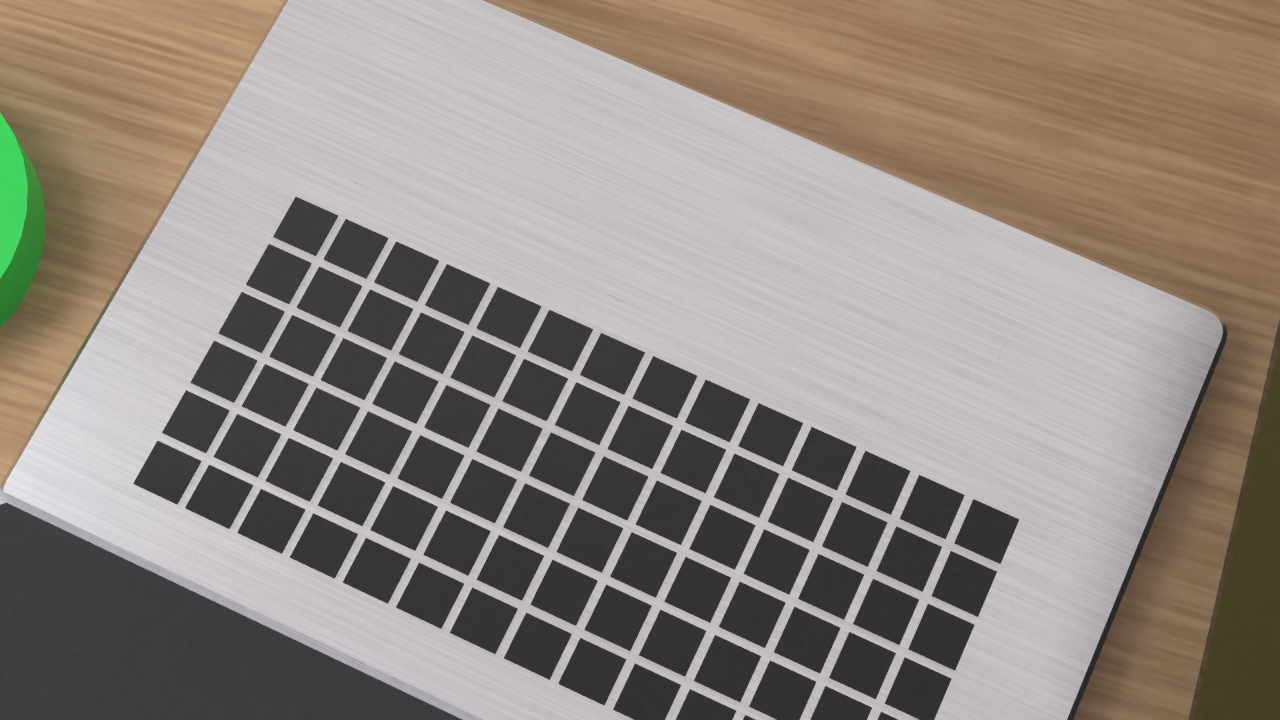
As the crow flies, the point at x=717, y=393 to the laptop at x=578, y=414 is 4.6 centimetres.
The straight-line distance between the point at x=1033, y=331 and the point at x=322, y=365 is 23.5 centimetres.
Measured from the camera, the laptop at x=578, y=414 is 71.5 centimetres away.
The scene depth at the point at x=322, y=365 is 72.1 centimetres.
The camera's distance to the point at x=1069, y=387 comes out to 72.1 centimetres.
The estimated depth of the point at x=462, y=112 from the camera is 75.1 centimetres.
